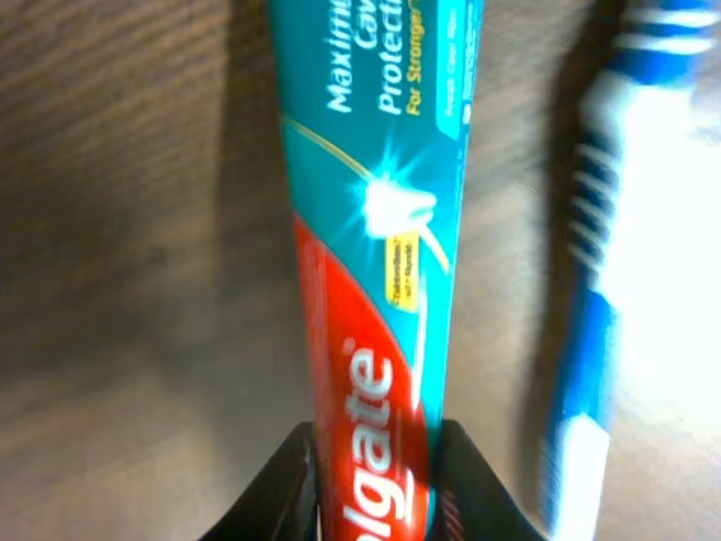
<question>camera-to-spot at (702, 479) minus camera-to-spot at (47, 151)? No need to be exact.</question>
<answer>5 cm.</answer>
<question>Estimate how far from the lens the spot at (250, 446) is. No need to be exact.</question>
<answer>11 cm.</answer>
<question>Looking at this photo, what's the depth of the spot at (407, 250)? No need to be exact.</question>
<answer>7 cm.</answer>
